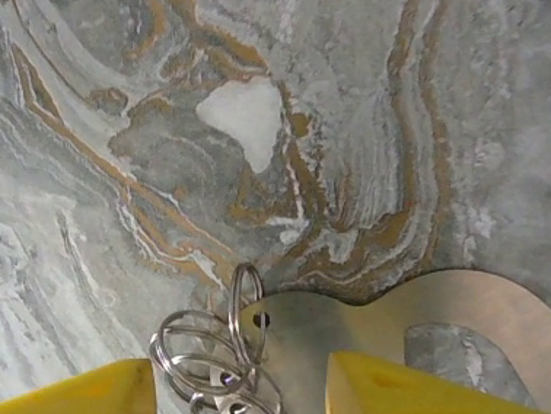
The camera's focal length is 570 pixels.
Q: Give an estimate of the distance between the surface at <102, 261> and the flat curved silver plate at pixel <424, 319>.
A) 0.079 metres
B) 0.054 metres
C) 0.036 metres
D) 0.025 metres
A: A) 0.079 metres
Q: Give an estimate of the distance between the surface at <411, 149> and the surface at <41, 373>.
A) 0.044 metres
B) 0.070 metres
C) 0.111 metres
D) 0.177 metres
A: C) 0.111 metres
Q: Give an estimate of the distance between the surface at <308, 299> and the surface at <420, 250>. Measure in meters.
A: 0.028 metres
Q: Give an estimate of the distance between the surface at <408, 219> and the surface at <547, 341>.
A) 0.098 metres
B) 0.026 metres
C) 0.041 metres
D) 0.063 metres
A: C) 0.041 metres
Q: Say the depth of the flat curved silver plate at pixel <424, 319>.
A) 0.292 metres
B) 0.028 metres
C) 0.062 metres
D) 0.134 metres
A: D) 0.134 metres
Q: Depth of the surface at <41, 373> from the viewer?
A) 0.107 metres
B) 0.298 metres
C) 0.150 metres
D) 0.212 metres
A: C) 0.150 metres
